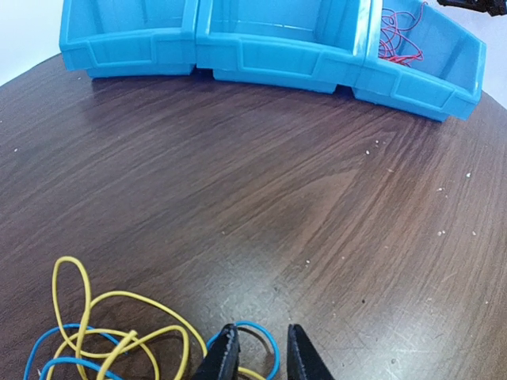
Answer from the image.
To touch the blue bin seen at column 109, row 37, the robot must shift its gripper 14.7 cm left, 14.6 cm up and 17.8 cm forward.
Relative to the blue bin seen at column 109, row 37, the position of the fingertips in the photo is lower.
